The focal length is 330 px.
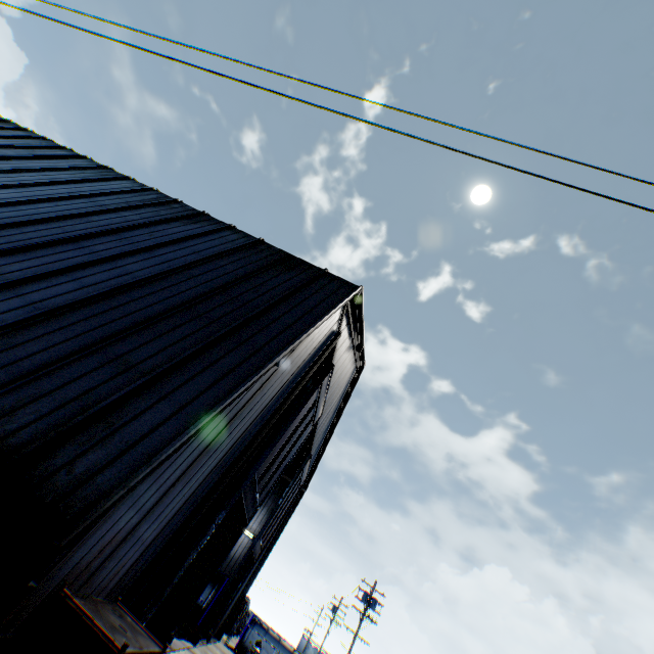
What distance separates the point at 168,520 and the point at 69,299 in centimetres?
542

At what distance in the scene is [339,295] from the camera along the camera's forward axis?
419 inches

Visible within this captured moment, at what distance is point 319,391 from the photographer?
1445cm

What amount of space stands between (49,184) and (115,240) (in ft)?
16.2

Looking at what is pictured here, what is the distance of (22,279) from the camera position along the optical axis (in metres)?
7.47

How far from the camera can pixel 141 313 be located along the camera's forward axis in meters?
7.66

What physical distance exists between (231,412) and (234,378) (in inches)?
46.6

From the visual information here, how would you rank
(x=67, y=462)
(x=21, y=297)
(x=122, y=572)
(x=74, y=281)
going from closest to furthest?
(x=67, y=462) → (x=122, y=572) → (x=21, y=297) → (x=74, y=281)

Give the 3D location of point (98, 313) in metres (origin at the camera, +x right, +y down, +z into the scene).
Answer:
(-5.11, -0.31, 7.32)

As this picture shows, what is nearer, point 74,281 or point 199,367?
point 199,367

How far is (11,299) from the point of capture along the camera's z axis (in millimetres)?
6996

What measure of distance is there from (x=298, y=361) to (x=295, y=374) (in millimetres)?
616

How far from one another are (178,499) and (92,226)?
8695 mm

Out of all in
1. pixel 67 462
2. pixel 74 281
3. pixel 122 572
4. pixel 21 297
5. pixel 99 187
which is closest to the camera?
pixel 67 462

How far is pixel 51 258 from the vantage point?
8.51m

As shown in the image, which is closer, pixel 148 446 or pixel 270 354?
pixel 148 446

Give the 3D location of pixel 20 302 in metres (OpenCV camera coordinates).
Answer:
(-6.54, -0.51, 6.99)

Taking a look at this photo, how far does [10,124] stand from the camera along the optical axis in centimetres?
1648

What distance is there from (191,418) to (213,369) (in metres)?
1.27

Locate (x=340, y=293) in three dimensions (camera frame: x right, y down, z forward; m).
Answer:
(0.45, -1.09, 10.78)

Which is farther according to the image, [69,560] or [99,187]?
[99,187]

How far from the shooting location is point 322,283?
11031 millimetres

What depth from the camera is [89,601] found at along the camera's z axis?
4.54 metres
